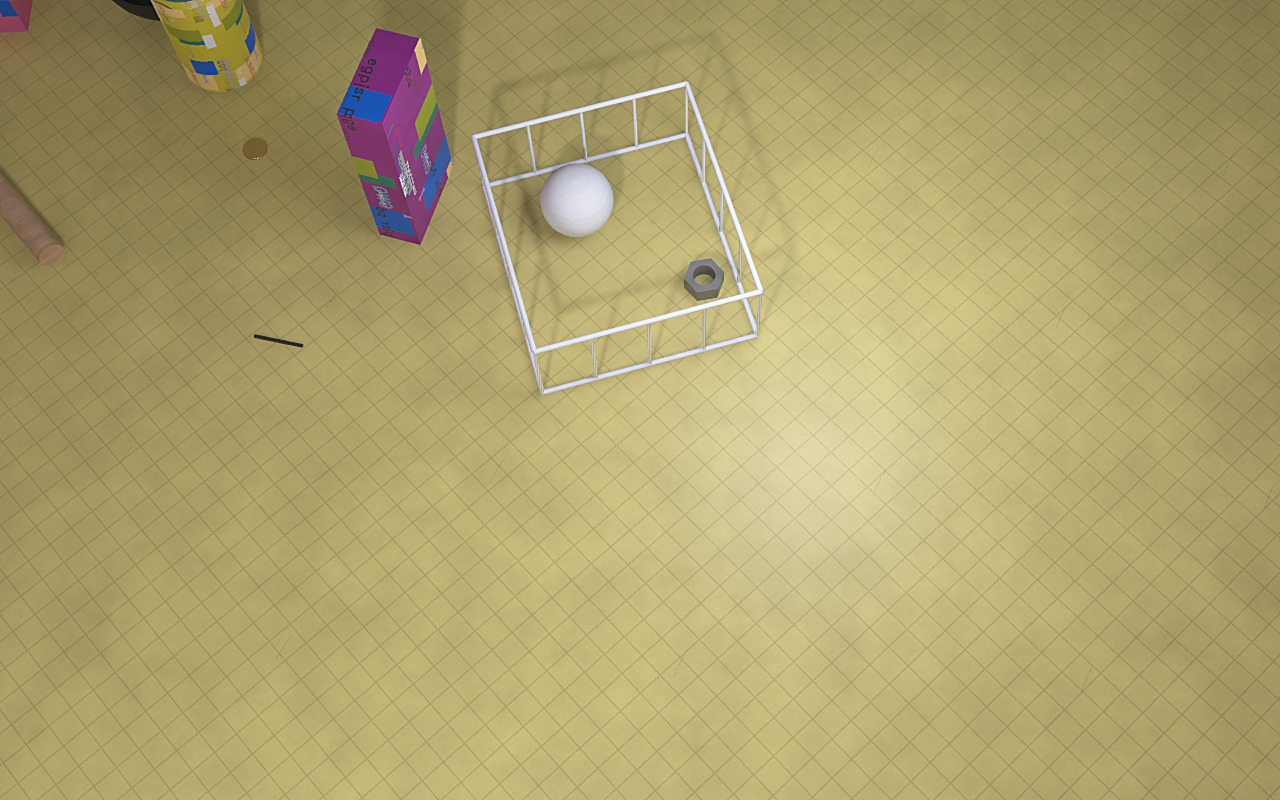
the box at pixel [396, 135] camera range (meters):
1.30
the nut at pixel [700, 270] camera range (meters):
1.41
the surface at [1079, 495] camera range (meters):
1.32
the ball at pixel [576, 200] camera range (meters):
1.39
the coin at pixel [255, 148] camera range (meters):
1.49
